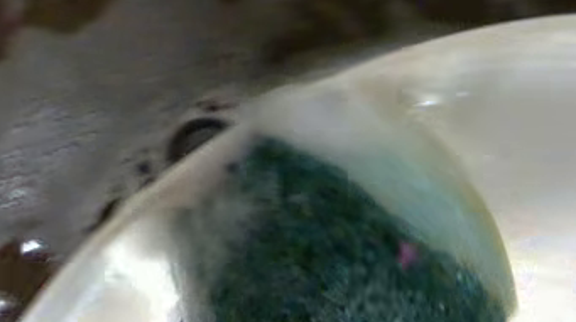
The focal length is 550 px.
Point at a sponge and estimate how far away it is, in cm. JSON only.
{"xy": [328, 262], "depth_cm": 8.0}
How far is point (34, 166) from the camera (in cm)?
8.5
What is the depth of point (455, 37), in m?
0.084
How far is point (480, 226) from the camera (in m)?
0.095
